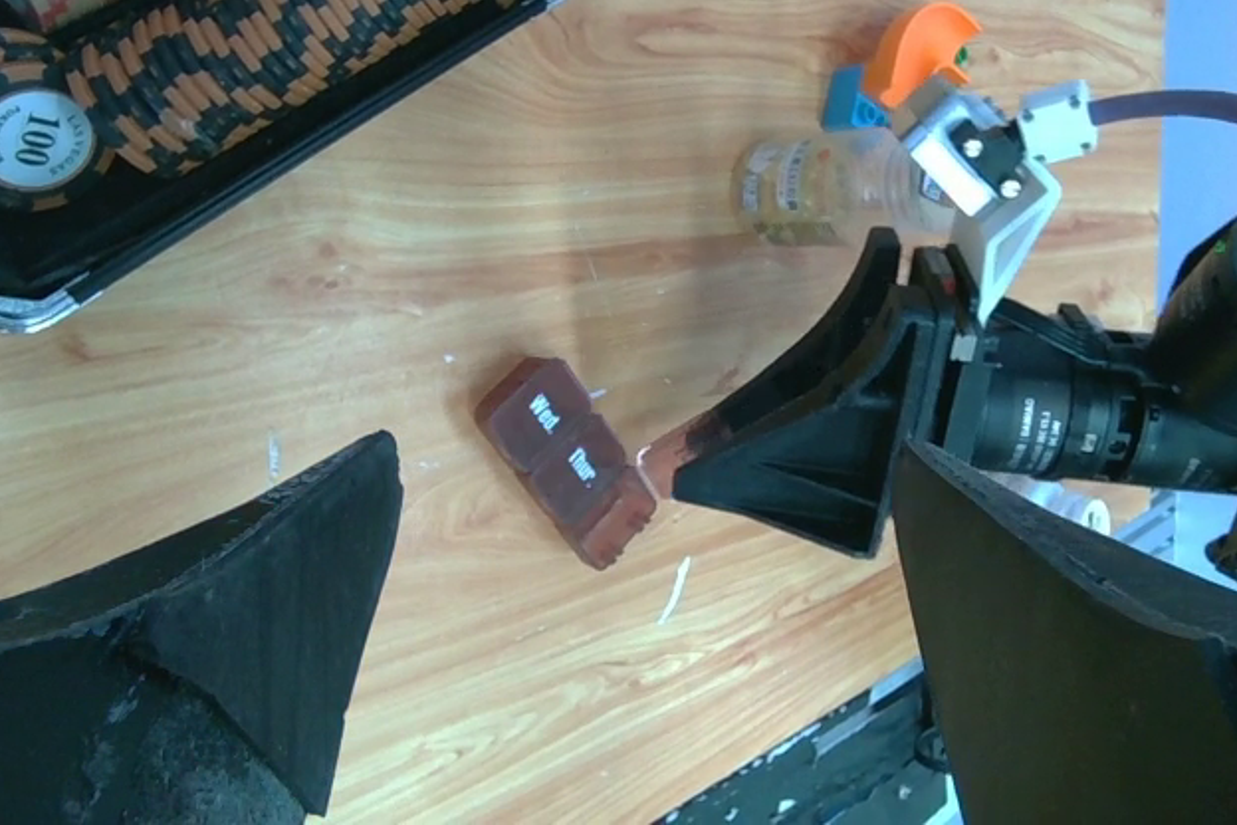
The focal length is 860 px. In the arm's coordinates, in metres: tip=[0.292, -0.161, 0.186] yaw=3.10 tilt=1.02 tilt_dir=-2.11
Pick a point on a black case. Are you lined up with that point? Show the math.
Black case: pixel (22, 268)
Where the gripper would land, going straight down: (322, 384)
Offset right in the picture: about -0.083 m
Offset up in the picture: about 0.034 m
Picture right, in the arm's axes = (cos(yaw), sin(yaw)) = (cos(3.10), sin(3.10)) = (-0.999, 0.042)
Picture up, in the arm's axes = (-sin(yaw), cos(yaw)) = (-0.042, -0.999)
Move = offset right * picture right + offset up * picture up = -0.083 * (-0.999, 0.042) + 0.034 * (-0.042, -0.999) = (0.081, -0.037) m
Goal = tip + move = (0.292, -0.161) + (0.081, -0.037) = (0.373, -0.198) m
Length of the move = sqrt(0.081^2 + (-0.037)^2) = 0.089 m
Lined up (within 0.02 m)? 0.089 >= 0.02, so no
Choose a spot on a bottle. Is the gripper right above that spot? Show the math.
Bottle: pixel (833, 185)
Where the gripper would land, going straight down: (322, 384)
Offset right in the picture: about 0.189 m
Offset up in the picture: about 0.080 m
Picture right, in the arm's axes = (cos(yaw), sin(yaw)) = (cos(3.10), sin(3.10)) = (-0.999, 0.042)
Picture up, in the arm's axes = (-sin(yaw), cos(yaw)) = (-0.042, -0.999)
Move = offset right * picture right + offset up * picture up = 0.189 * (-0.999, 0.042) + 0.080 * (-0.042, -0.999) = (-0.192, -0.072) m
Goal = tip + move = (0.292, -0.161) + (-0.192, -0.072) = (0.100, -0.233) m
Length of the move = sqrt((-0.192)^2 + (-0.072)^2) = 0.205 m
Lined up (within 0.02 m)? 0.205 >= 0.02, so no
